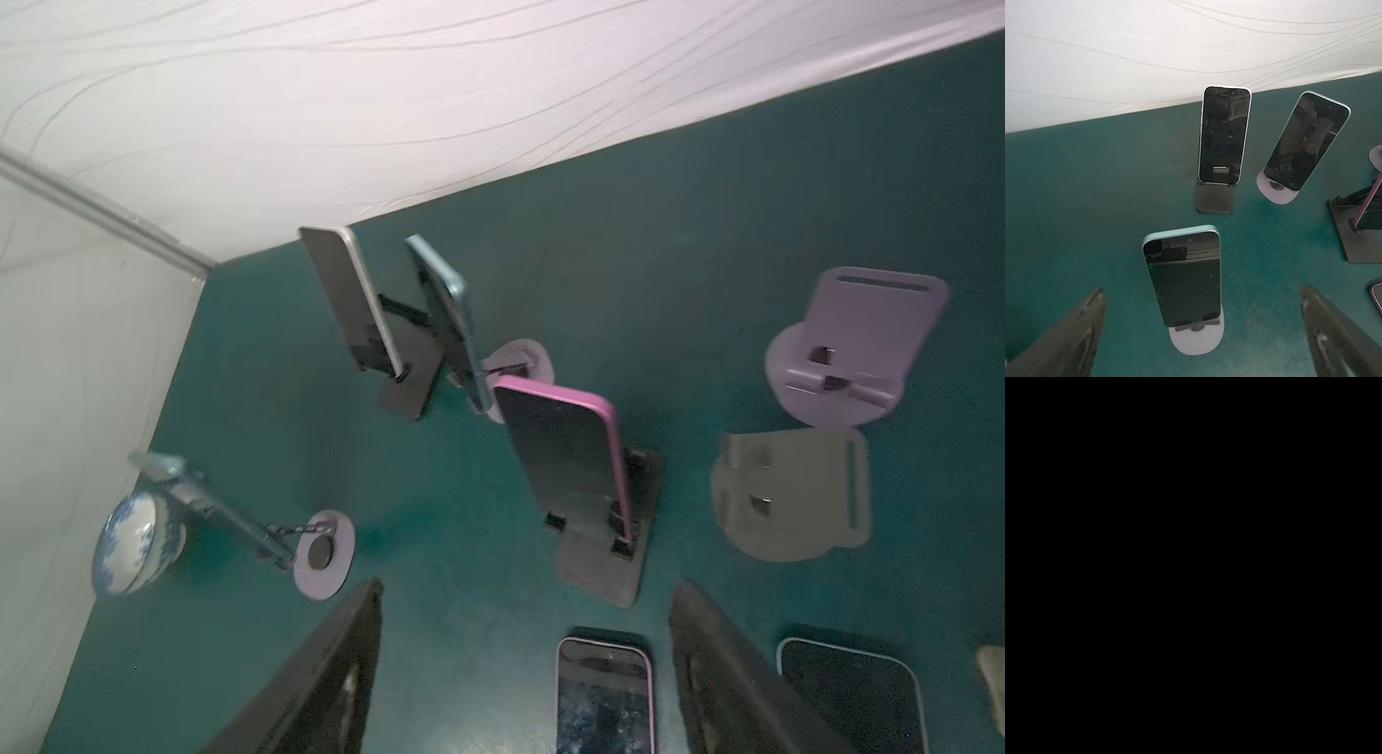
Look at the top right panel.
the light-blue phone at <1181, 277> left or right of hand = left
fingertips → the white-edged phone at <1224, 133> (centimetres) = 26.8
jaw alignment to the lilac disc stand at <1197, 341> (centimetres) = left 0.5, then down 23.9
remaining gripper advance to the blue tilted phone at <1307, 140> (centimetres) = 25.4
